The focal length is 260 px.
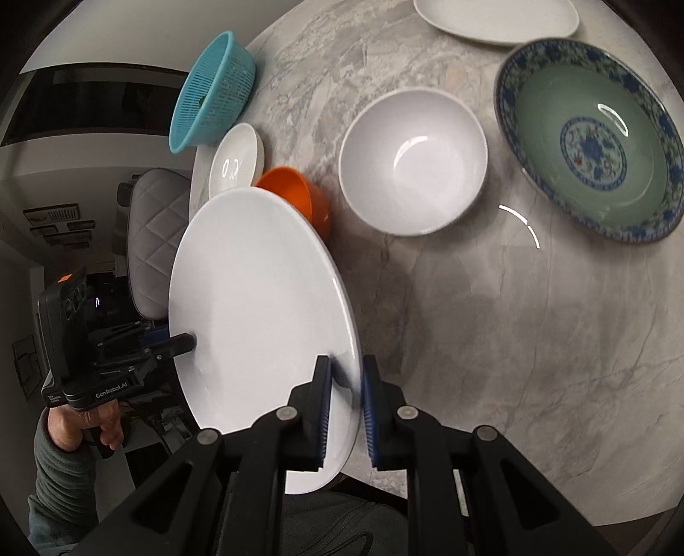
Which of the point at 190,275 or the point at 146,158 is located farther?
the point at 146,158

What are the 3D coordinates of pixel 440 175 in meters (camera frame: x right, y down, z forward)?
(0.070, -0.087, 0.165)

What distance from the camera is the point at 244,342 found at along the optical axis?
0.573 ft

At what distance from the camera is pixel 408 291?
19.4cm

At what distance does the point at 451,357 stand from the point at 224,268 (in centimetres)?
17.5

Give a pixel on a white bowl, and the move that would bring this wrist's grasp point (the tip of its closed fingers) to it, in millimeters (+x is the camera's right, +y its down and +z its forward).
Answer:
(413, 161), offset (53, -139, 47)

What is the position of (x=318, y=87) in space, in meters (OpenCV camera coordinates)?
(-0.027, -0.231, 0.221)

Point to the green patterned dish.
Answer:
(593,148)

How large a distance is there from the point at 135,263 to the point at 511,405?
35.63 inches

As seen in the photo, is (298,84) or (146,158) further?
(146,158)

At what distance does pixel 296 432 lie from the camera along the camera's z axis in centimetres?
7.0

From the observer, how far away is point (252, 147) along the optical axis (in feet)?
0.988

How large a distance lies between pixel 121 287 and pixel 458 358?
4.507 m

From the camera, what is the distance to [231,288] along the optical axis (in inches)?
6.81

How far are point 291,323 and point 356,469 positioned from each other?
21.6 cm

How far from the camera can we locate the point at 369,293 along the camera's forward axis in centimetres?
21.6

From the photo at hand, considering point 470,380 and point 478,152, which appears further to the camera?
point 470,380

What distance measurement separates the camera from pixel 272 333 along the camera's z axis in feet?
0.519

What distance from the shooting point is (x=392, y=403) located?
80 mm
